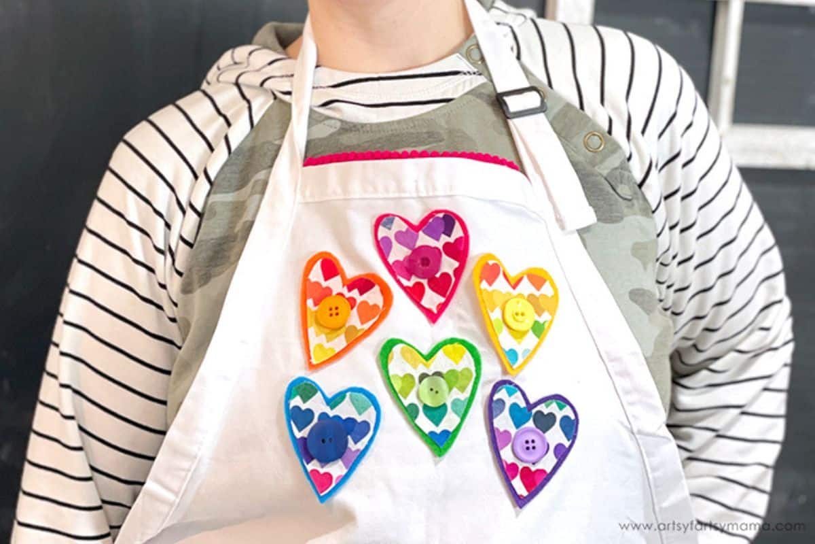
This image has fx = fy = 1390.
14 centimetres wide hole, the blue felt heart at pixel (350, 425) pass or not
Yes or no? Yes.
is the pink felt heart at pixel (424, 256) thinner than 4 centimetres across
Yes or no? No.
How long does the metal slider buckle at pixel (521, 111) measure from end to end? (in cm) 3.8 centimetres.
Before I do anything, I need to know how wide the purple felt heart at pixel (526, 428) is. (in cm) 6.7 centimetres.
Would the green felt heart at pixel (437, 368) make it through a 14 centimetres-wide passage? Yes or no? Yes.
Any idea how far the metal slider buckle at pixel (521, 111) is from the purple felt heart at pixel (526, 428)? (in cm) 25.4 centimetres.
